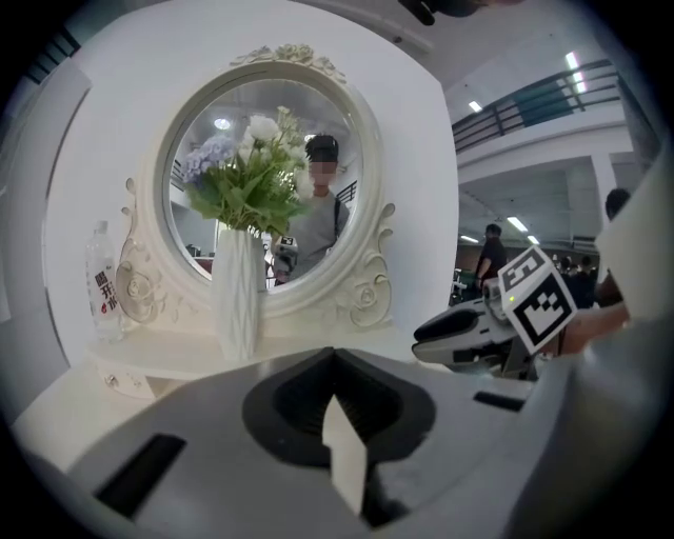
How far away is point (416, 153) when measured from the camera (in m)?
0.402

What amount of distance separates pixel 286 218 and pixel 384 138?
1.177 ft

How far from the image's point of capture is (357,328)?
375 mm

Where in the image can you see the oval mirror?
[200, 157]

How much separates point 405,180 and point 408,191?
0.031 metres

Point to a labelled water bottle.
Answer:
(102, 278)

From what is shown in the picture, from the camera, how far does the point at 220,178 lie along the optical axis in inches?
6.57

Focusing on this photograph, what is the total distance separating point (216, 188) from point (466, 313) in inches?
14.88

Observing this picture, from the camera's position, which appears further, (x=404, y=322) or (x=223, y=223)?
(x=404, y=322)

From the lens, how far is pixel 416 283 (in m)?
0.453

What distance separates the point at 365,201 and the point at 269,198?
213 mm

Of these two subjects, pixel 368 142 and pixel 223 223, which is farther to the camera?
pixel 368 142

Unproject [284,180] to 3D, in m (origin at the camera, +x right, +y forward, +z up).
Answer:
(-0.071, 0.200, 0.124)

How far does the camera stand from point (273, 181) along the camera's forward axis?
191mm

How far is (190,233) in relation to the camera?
0.255m

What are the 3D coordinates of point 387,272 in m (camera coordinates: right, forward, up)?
(0.127, 0.383, -0.007)

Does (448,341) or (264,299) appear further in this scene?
(264,299)

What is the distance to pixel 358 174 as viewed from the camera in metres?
0.353

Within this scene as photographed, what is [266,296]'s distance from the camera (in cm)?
29.1
